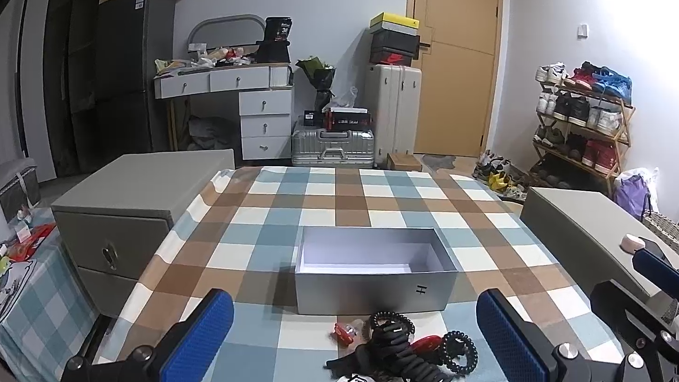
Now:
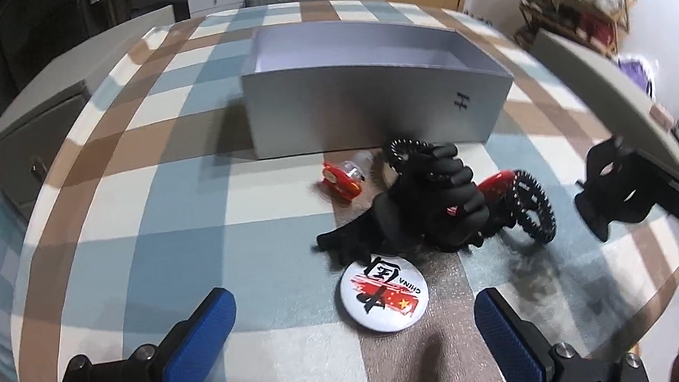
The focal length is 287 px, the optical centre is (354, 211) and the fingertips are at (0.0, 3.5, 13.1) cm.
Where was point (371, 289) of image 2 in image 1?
out of view
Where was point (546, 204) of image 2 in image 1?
[473, 351]
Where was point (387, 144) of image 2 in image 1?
[374, 314]
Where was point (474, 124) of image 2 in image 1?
[432, 301]
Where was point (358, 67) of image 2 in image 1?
[359, 275]
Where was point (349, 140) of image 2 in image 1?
[352, 309]
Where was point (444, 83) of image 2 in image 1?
[410, 280]
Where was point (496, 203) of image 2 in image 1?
[433, 351]
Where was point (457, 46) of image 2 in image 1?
[435, 240]
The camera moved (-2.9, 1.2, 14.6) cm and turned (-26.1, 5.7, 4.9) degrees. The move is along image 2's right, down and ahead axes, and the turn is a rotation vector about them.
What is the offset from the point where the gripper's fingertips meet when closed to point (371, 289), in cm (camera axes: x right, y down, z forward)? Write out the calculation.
Match in image 1: out of view, so can't triangulate
Depth ≈ 12.8 cm
Right of the camera = (x − centre x) × depth ÷ focal length = (371 − 354) × 12.8 ÷ 287 = 0.8 cm
Down from the camera = (y − centre y) × depth ÷ focal length = (289 − 211) × 12.8 ÷ 287 = 3.5 cm
Offset = (right, down, depth) − fingertips = (0.8, 3.5, 12.8) − (0.0, 3.5, 13.1) = (0.8, 0.0, -0.3) cm
Between the fingers? yes
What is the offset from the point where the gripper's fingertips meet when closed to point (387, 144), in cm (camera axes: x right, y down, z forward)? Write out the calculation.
Match in image 1: (374, 314)
Lens distortion: small
Corrected for the turn = (374, 314) rotated by (26.1, -5.7, -4.9) degrees = (347, 178)
Shift in x = 347 − 387 = -40 px
Pixels from centre = 347 − 354 = -7 px
Depth = (focal length × move right − pixels from centre × move ahead) ÷ shift = (287 × (-2.9) − (-7) × 14.6) ÷ (-40) = (-832.3 − (-102.2)) ÷ (-40) = -730.1 ÷ (-40) = 18.3 cm
Right of the camera ≈ 2.1 cm
Down from the camera ≈ -4.4 cm
Offset = (right, down, depth) − fingertips = (2.1, -4.4, 18.3) − (0.0, 3.5, 13.1) = (2.1, -7.9, 5.2) cm
Between the fingers? no
